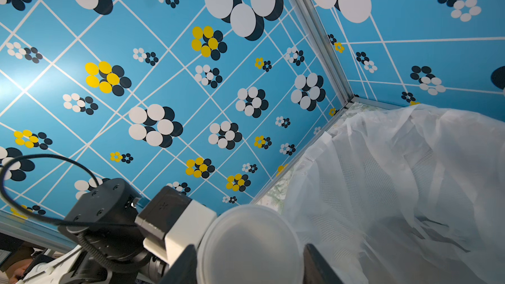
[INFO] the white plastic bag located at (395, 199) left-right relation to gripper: right
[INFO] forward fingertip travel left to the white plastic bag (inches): 8.1
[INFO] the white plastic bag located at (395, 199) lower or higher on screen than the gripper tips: higher
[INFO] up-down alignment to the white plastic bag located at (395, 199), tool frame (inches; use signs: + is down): 5.7
